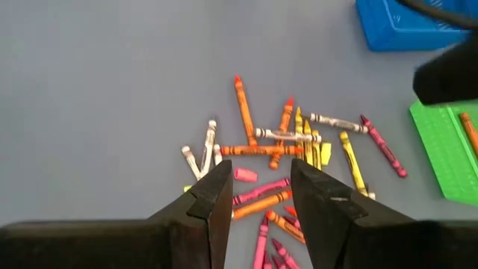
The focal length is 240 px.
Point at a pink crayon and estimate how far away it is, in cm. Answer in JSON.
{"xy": [377, 138], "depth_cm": 30.4}
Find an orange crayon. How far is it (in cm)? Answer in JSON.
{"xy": [237, 83], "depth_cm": 29.4}
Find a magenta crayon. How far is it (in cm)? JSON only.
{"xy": [279, 184], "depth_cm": 26.9}
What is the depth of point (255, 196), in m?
0.261
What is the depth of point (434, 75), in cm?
13.9
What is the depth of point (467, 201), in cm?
27.4
